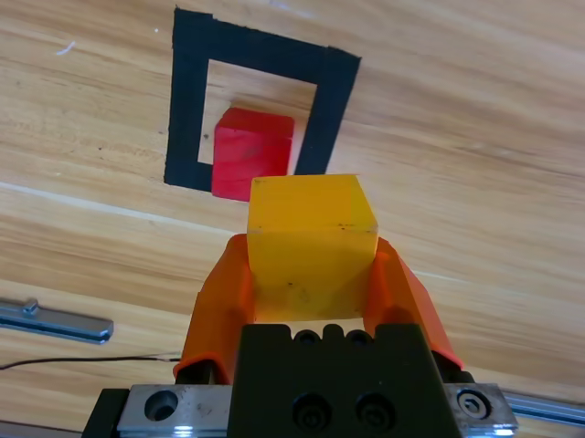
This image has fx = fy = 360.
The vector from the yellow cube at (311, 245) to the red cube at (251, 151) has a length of 8cm.
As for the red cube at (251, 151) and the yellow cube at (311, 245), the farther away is the red cube.
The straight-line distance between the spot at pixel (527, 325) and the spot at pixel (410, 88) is 23cm.
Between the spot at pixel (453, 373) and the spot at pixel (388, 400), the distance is 3cm.
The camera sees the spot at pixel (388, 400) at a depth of 7cm.
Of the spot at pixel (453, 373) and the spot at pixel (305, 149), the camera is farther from the spot at pixel (305, 149).
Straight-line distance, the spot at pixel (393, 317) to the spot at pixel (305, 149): 15cm.
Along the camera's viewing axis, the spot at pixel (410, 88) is 20cm out.
